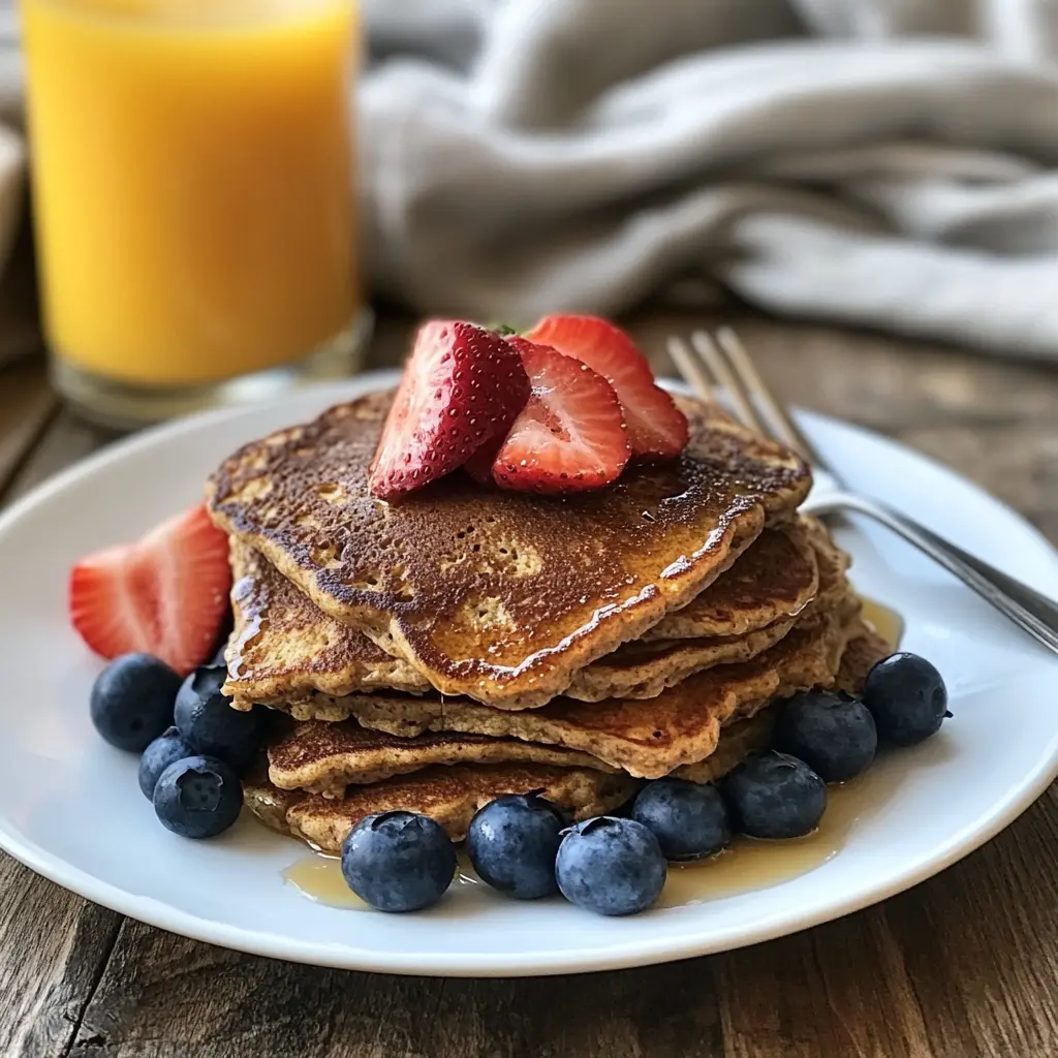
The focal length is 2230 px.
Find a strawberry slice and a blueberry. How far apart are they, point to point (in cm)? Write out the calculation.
Strawberry slice: at (447, 404), depth ≈ 36.9 cm
Blueberry: at (398, 861), depth ≈ 33.1 cm
Gap across the image ≈ 7.0 cm
Depth gap = 36.9 − 33.1 = 3.8 cm
Total distance = √(gap across the image² + depth gap²) = √(7.0² + 3.8²) = 8.0 cm
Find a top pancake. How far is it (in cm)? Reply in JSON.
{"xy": [499, 546], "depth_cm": 36.7}
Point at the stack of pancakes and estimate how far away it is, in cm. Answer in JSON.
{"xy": [520, 626], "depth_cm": 35.1}
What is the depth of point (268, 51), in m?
0.48
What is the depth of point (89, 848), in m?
0.34
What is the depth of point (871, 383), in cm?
54.9
